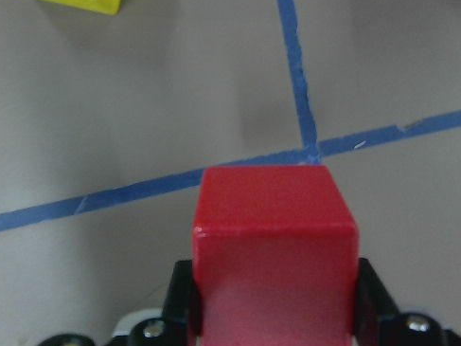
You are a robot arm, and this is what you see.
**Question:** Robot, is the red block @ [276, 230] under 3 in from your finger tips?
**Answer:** yes

